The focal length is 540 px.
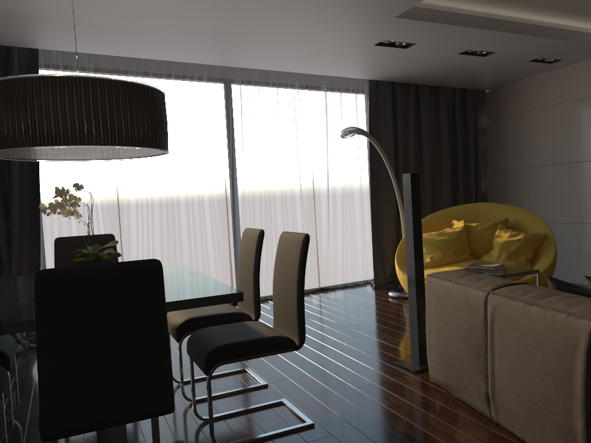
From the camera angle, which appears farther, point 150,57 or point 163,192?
point 163,192

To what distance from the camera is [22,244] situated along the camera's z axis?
5056mm

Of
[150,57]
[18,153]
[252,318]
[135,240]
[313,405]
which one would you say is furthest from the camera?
[135,240]

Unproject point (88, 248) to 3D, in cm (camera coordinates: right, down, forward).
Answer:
(-94, 12, 261)

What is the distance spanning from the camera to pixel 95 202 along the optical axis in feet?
17.7

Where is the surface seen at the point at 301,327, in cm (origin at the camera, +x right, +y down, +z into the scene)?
(3, 52, 269)

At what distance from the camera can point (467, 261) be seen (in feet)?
16.2

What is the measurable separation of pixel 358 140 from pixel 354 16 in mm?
2762

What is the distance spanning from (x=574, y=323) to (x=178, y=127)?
15.2 ft

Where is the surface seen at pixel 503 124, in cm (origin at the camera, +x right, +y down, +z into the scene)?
(277, -131, 695)

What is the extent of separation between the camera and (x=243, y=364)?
387cm

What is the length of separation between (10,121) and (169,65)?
3.49 meters

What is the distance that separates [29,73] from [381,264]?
4.10m

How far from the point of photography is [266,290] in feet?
20.6

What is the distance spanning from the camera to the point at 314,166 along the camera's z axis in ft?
21.4

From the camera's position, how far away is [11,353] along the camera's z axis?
2.95 meters

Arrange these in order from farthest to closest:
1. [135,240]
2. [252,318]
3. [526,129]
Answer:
[526,129]
[135,240]
[252,318]

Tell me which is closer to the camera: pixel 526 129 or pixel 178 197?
pixel 178 197

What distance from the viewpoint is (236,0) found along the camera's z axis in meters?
3.72

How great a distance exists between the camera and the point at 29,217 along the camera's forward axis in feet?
16.7

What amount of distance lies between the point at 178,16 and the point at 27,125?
1946 millimetres

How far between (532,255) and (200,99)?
3.70 metres
